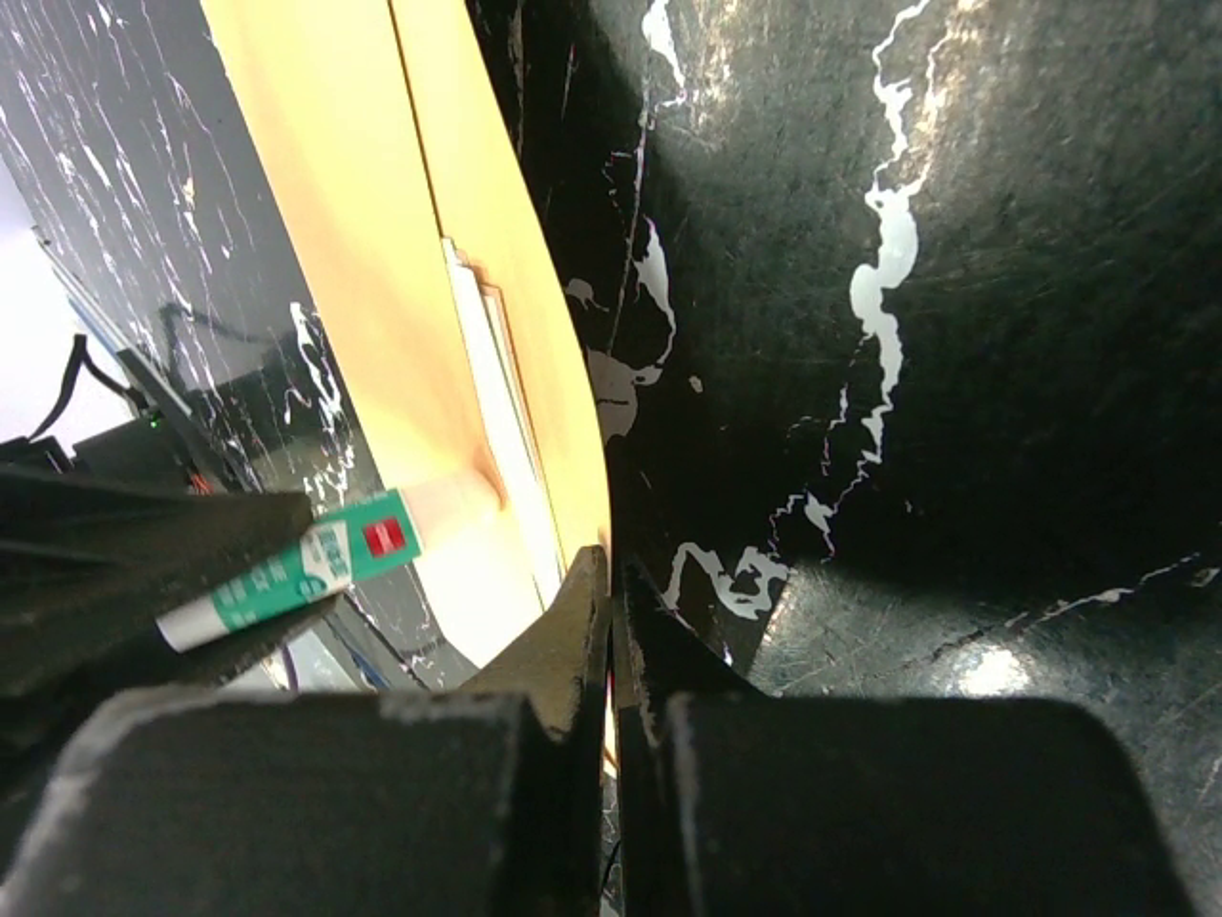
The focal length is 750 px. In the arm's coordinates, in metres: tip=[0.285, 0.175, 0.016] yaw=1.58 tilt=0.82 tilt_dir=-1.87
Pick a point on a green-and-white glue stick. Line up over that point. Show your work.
Green-and-white glue stick: at (363, 539)
Spot straight below the gripper: (647, 537)
Offset right in the image ≈ -0.060 m
Offset up in the image ≈ -0.015 m
Image right, in the arm's axes = (cos(yaw), sin(yaw)) = (cos(1.58), sin(1.58)) = (-0.009, 1.000)
Image up, in the arm's axes = (-sin(yaw), cos(yaw)) = (-1.000, -0.009)
Move = offset right * image right + offset up * image up = -0.060 * (-0.009, 1.000) + (-0.015) * (-1.000, -0.009) = (0.016, -0.060) m
New position = tip + move = (0.285, 0.175) + (0.016, -0.060) = (0.301, 0.115) m
Length of the move = sqrt(0.016^2 + (-0.060)^2) = 0.062 m
Lined up already (within 0.02 m)? 0.062 >= 0.02, so no
